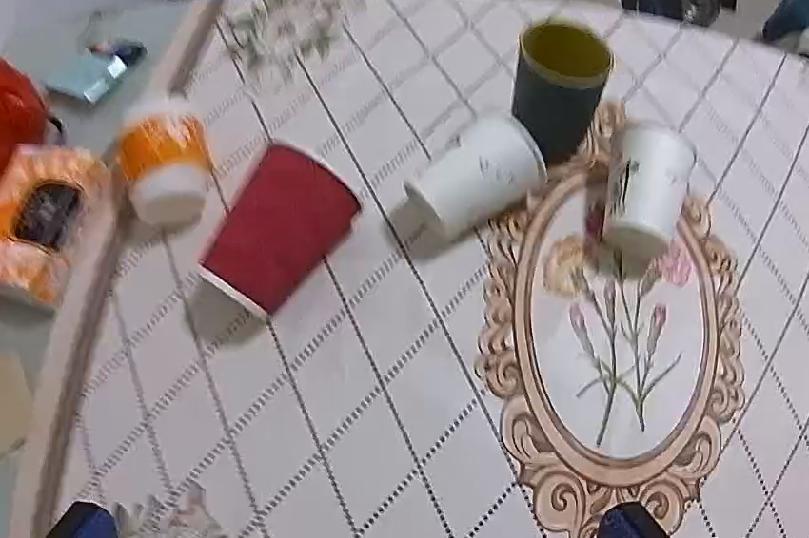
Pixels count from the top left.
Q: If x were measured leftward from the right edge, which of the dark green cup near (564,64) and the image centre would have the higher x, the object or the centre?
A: the centre
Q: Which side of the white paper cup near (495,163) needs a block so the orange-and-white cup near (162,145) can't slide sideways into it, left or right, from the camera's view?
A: left
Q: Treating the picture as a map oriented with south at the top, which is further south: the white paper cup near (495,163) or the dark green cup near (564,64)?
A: the dark green cup
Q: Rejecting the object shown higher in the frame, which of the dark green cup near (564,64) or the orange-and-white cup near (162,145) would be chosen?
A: the orange-and-white cup
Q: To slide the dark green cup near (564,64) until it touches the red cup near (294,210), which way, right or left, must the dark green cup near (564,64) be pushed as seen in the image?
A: left
